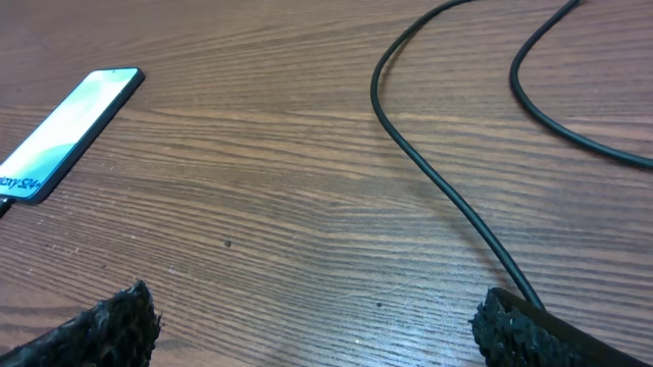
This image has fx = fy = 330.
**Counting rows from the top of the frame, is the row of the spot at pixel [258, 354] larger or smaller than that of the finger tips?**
Larger.

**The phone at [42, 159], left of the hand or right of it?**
Left.

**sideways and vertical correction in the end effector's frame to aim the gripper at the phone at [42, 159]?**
Left: 24.1cm, then down: 2.7cm.

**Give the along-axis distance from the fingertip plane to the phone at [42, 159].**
~18.9cm.

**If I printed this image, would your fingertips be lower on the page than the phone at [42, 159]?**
Yes.

